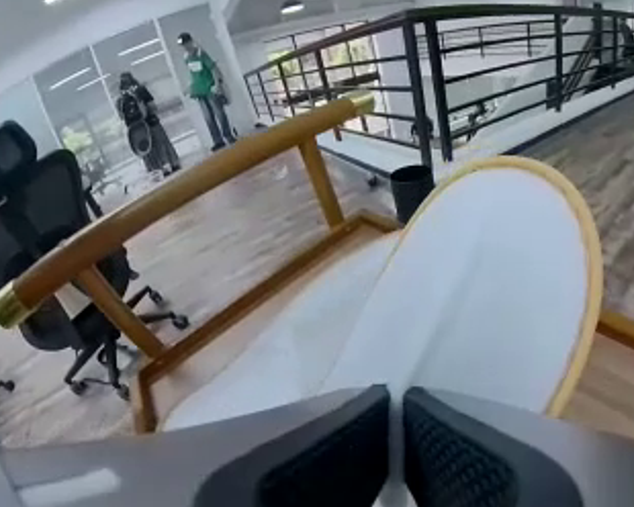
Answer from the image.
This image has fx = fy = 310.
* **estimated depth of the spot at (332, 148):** 2.68 metres
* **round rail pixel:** (176, 201)
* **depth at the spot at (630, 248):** 0.83 metres
